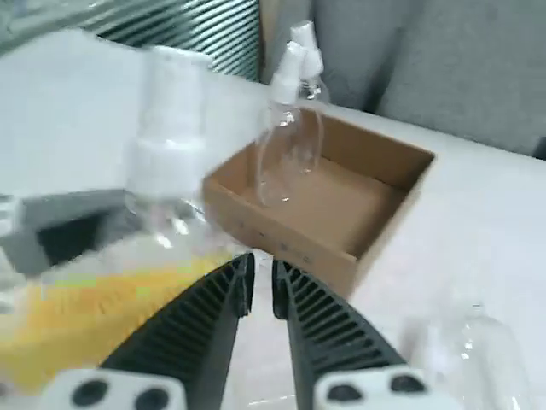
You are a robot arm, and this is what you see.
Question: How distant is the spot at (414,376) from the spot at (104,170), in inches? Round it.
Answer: about 16 in

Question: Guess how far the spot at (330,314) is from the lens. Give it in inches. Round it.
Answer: about 4 in

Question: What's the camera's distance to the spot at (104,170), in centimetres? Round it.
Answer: about 42 cm

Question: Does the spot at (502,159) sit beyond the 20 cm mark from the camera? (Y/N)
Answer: Y

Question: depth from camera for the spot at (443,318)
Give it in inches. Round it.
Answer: about 11 in

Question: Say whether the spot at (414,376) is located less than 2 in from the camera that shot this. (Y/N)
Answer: N

